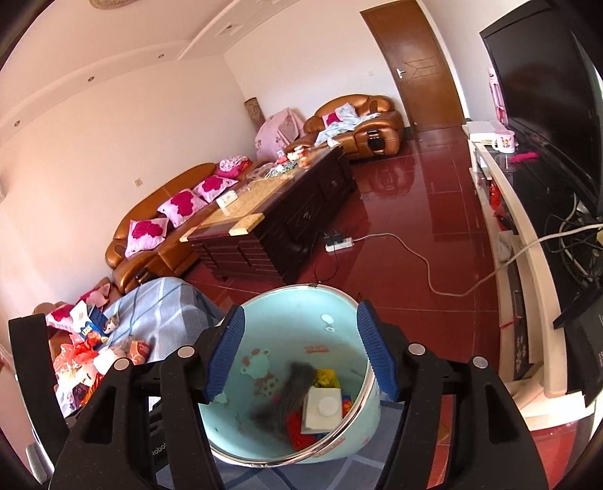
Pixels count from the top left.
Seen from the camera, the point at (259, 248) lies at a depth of 114.4 cm.
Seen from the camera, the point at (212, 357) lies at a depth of 7.5 cm.
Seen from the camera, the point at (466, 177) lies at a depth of 139.3 cm.
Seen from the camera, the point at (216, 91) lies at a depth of 326.8 cm.
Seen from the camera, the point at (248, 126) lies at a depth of 381.4 cm.
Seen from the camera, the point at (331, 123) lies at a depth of 268.9 cm.
